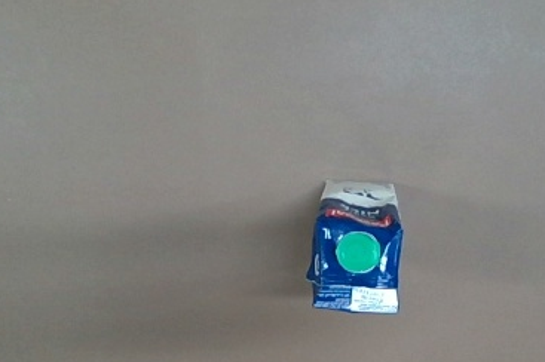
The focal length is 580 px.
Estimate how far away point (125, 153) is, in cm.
62.9
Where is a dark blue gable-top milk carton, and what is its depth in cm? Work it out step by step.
Position in the image: (357, 239)
Endpoints: (314, 243), (400, 249)
Size in pixels = √((400 − 314)² + (249 − 243)²) = 86 px
Actual size ≈ 6.8 cm
Depth = focal length × actual size / size in pixels = 580 × 6.8 / 86 = 45.9 cm
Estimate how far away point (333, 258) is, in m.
0.452
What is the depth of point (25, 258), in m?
0.658
